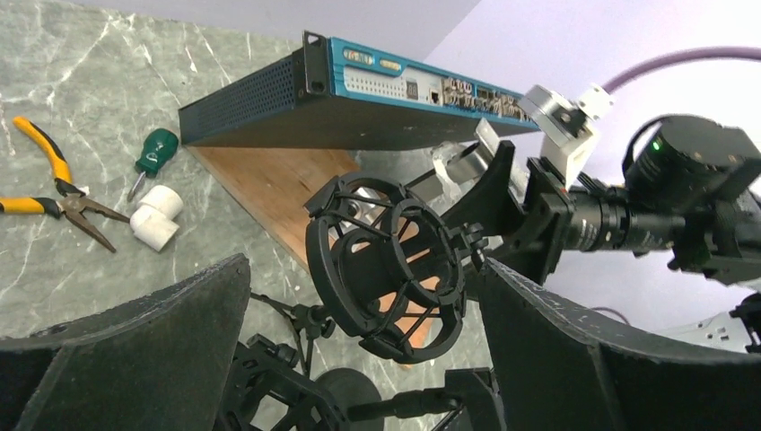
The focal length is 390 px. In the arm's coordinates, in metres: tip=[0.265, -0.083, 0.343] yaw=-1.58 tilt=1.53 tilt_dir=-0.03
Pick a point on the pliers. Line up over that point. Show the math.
Pliers: pixel (70, 206)
Where the gripper would land: (171, 401)
Gap right in the picture ≈ -0.147 m
Gap up in the picture ≈ 0.156 m
Picture right, in the arm's axes = (cos(yaw), sin(yaw)) = (cos(-1.58), sin(-1.58)) = (-0.009, -1.000)
Picture up, in the arm's axes = (-sin(yaw), cos(yaw)) = (1.000, -0.009)
Move = gap right · picture right + gap up · picture up = -0.147 · (-0.009, -1.000) + 0.156 · (1.000, -0.009) = (0.157, 0.146) m
Goal = tip + move = (0.265, -0.083) + (0.157, 0.146) = (0.422, 0.063) m
Length of the move = √(0.157² + 0.146²) = 0.214 m
Lined up before the move (within 0.02 m)? 0.214 ≥ 0.02, so no
